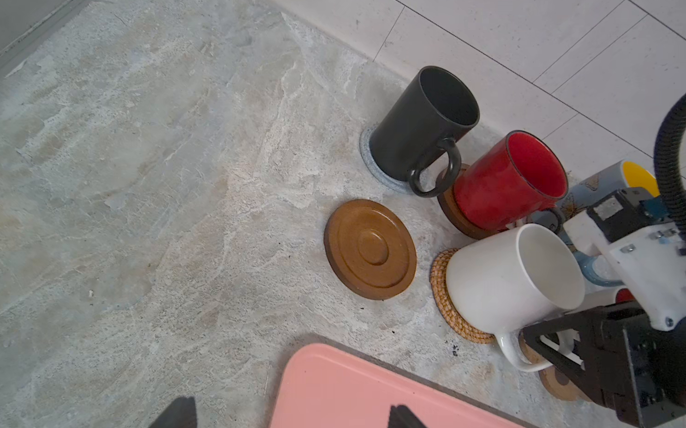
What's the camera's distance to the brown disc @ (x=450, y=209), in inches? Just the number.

17.4

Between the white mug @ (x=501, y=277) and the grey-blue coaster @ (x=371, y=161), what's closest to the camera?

white mug

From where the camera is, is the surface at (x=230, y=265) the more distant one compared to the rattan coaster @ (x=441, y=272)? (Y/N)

N

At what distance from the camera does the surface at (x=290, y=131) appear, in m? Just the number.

0.388

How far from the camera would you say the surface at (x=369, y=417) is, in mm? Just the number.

275

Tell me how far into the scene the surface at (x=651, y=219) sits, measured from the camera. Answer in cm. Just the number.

27.7

